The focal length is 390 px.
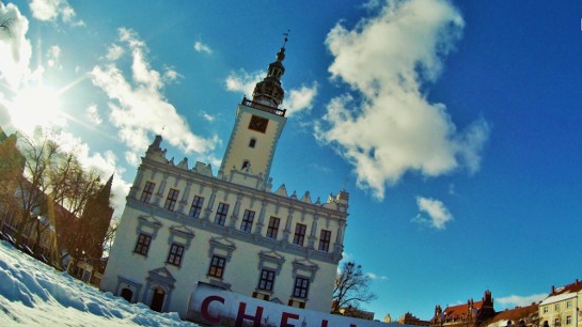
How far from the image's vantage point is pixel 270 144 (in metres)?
37.3

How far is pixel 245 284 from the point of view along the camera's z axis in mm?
29371

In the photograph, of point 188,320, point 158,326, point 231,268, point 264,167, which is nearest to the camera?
point 158,326

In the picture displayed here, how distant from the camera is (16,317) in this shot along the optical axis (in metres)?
4.41

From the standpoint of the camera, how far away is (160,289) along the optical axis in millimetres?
28628

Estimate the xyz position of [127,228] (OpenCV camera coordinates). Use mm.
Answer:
(-12434, 4934, 29930)

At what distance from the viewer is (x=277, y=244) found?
3083 cm

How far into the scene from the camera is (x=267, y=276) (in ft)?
98.1

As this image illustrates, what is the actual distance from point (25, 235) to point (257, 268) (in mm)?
53965

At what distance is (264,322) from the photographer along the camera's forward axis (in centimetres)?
2175

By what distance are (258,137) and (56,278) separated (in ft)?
86.0

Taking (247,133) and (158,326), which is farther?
(247,133)

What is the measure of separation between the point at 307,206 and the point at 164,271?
12.0 m

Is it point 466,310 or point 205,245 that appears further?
point 466,310

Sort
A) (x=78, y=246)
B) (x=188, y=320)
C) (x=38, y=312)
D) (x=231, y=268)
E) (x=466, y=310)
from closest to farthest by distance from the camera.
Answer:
(x=38, y=312) < (x=188, y=320) < (x=231, y=268) < (x=78, y=246) < (x=466, y=310)

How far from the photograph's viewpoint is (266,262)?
3015 cm

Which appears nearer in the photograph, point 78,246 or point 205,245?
point 205,245

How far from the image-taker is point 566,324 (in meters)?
49.5

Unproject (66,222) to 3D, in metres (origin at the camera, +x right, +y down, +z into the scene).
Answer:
(-24.82, 6.58, 43.77)

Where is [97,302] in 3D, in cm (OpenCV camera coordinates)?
(-455, 329, 925)

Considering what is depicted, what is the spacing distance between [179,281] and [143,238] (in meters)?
4.37

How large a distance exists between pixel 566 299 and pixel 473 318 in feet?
66.8

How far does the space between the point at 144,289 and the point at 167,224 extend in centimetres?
488
